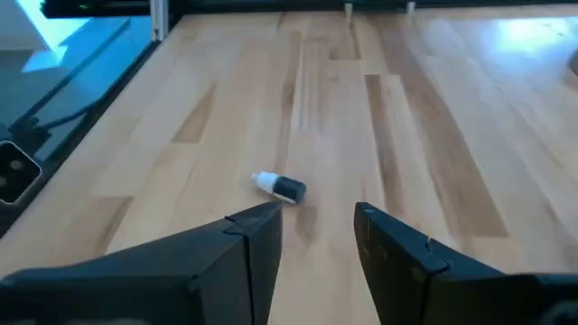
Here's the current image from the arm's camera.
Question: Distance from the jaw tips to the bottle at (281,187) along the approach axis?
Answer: ~12.3 cm

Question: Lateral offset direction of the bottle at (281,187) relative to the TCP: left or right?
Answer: left

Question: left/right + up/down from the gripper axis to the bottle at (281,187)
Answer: 2.2 cm to the left, 4.7 cm down

